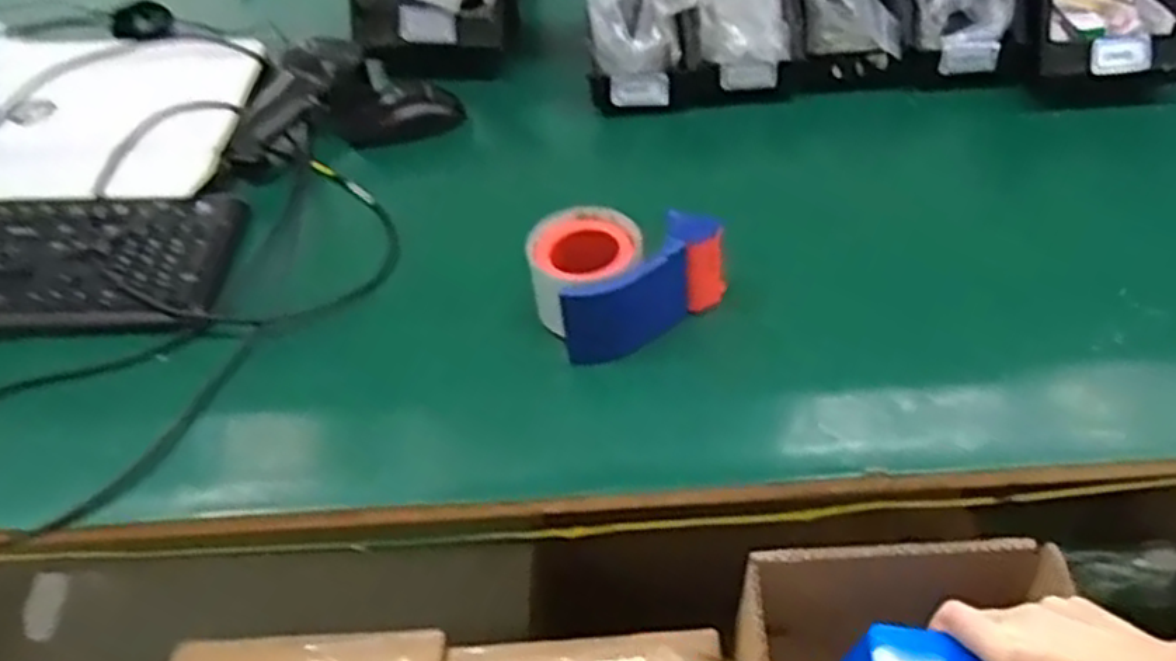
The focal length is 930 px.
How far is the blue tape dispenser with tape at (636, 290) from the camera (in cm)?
72.2
